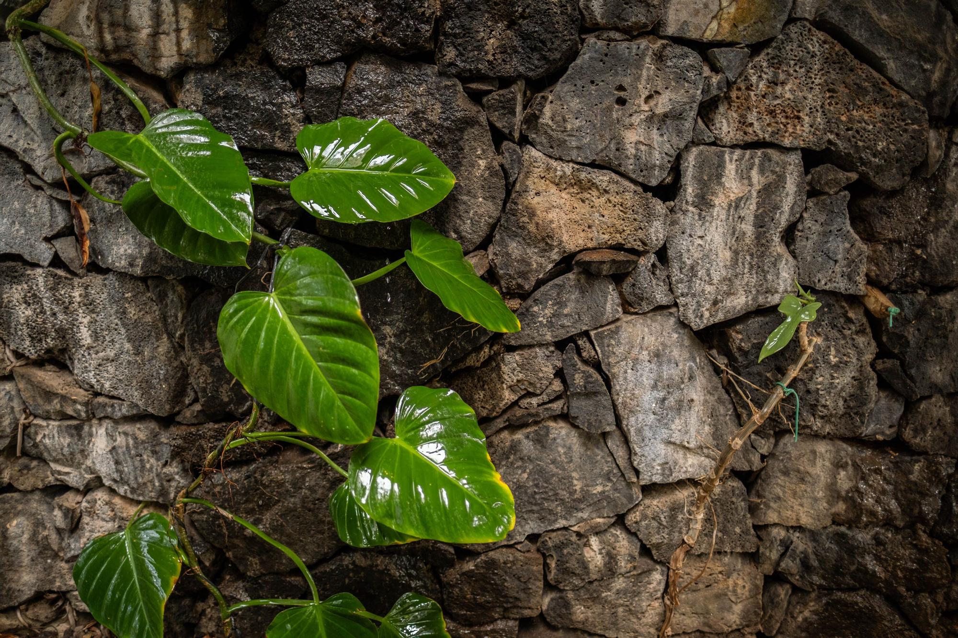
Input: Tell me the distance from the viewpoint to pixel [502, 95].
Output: 92.5 cm.
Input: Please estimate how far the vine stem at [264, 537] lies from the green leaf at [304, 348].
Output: 27.5 cm.
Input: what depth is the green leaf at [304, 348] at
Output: 70.2 cm.
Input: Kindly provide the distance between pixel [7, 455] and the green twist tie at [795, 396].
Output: 115.6 cm.
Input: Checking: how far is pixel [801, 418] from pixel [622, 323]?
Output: 32.7 cm.
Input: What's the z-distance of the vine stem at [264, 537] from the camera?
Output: 82.5 cm.
